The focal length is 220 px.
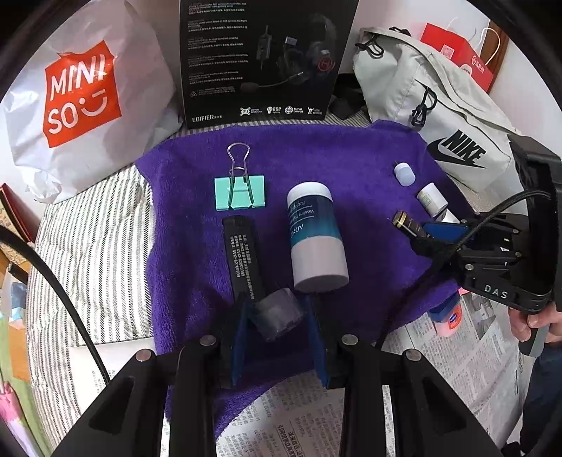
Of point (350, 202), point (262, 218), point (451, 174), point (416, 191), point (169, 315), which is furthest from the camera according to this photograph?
point (451, 174)

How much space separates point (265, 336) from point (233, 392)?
48mm

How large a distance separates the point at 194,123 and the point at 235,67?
0.093m

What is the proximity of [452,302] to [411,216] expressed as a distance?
0.107 m

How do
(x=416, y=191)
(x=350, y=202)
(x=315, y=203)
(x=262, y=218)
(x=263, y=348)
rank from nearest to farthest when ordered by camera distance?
(x=263, y=348), (x=315, y=203), (x=262, y=218), (x=350, y=202), (x=416, y=191)

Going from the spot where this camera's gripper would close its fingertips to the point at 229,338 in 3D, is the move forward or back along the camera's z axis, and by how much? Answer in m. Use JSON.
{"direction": "back", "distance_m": 0.053}

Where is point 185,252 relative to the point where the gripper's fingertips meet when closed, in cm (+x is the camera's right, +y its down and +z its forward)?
(-6.1, -3.0, 0.4)

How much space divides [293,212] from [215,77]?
199 millimetres

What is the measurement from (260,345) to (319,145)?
0.208 m

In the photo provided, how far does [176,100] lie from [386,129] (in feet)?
0.941

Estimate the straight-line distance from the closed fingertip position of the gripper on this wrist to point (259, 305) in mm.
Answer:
25

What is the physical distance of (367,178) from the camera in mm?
222

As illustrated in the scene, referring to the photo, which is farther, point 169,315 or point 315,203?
point 315,203

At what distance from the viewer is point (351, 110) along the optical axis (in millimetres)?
310

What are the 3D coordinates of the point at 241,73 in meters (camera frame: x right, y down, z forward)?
(-0.044, -0.206, 0.198)

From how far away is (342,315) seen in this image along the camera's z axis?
0.467 ft

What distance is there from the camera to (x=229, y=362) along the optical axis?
2.61 inches

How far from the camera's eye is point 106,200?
0.174 m

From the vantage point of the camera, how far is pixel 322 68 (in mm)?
214

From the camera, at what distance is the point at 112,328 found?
0.119 metres

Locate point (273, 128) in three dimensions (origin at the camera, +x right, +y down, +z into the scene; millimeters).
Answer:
(-4, -118, 198)

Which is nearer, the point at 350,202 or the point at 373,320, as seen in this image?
the point at 373,320

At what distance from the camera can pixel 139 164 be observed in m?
0.162

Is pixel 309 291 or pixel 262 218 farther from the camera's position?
pixel 262 218

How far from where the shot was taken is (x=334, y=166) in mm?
224

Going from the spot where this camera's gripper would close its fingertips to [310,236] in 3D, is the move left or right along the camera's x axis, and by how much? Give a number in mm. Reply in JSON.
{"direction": "right", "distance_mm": 21}

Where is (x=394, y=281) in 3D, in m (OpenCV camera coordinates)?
(0.098, 0.031, 0.161)
